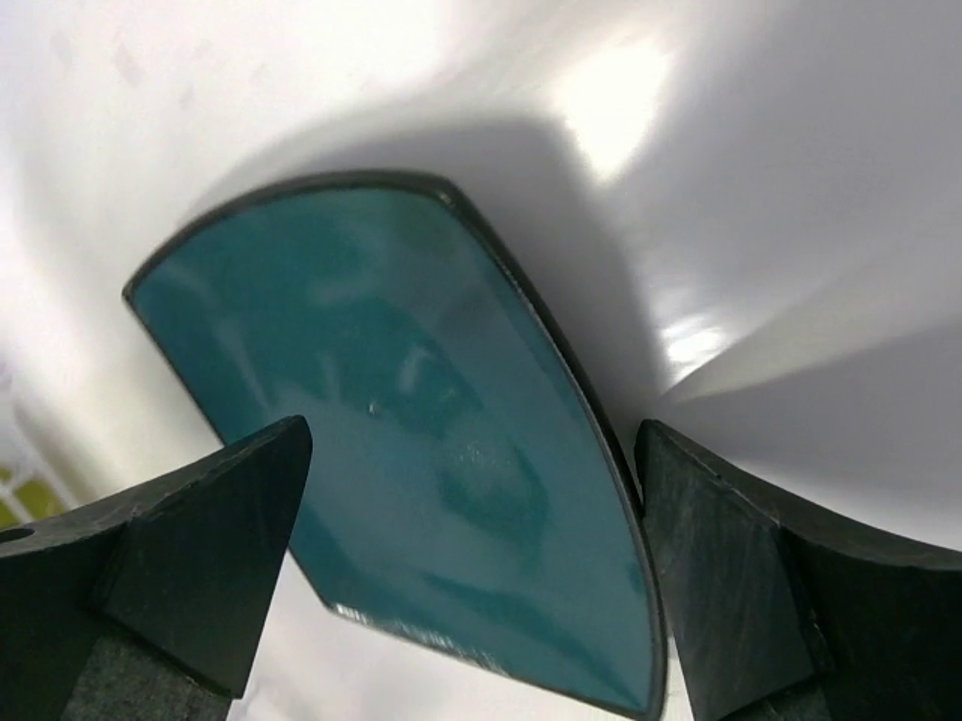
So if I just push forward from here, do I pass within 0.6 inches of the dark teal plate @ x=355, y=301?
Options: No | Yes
No
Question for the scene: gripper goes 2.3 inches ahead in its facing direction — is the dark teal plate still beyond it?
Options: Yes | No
No
